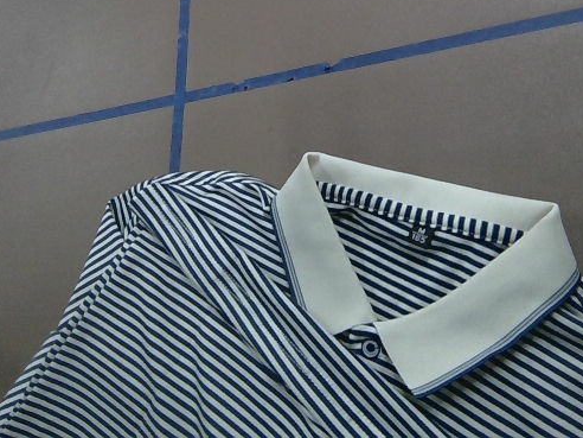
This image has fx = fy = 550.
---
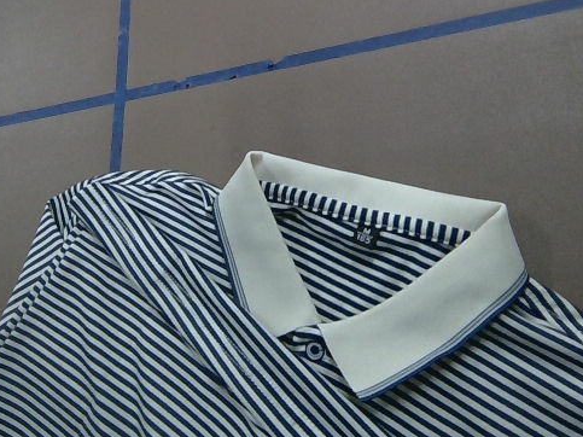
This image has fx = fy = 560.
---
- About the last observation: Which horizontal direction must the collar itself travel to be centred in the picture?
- left
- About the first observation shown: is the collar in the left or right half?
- right
